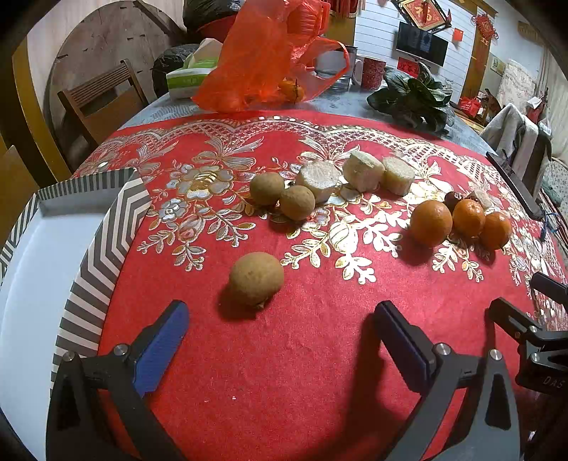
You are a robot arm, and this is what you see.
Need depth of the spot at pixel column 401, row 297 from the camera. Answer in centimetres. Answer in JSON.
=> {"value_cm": 11.5}
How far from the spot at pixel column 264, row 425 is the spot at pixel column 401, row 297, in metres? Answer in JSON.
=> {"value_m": 0.105}
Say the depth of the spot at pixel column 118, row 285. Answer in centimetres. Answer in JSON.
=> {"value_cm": 11.7}
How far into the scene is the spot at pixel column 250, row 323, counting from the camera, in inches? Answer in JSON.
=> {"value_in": 4.3}
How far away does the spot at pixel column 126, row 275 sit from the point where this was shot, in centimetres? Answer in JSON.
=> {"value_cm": 12.2}
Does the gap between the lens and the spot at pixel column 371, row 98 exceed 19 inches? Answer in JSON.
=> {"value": false}
